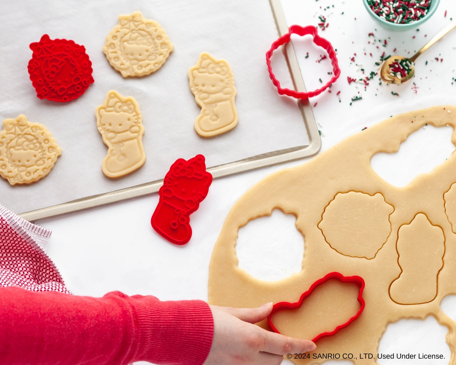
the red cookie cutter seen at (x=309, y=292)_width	5.3 cm.
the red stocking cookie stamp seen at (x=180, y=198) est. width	4.3 cm.
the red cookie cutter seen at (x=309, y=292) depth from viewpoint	59.2 cm.
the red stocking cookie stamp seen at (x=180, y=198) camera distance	62.0 cm.
